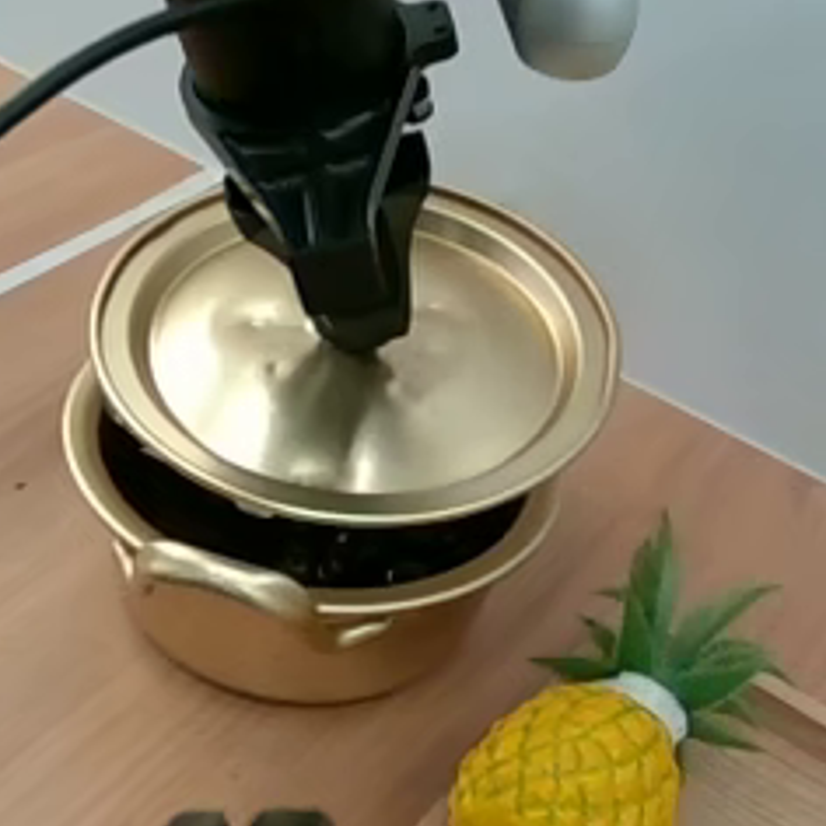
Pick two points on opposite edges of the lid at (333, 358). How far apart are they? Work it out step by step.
Real size ≈ 16.7 cm
Edges: (96, 362), (617, 354)
Size in the image = √((617 − 96)² + (362 − 354)²) = 521 px
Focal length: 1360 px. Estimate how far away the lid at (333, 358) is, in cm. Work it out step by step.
Distance = focal length × real size / size in the image = 1360 × 16.7 / 521 = 43.6 cm
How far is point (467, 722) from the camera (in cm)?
45.9
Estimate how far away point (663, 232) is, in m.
0.574
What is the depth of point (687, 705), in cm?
40.6
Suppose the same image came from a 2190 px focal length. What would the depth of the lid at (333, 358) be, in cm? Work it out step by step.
Distance = focal length × real size / size in the image = 2190 × 16.7 / 521 = 70.2 cm
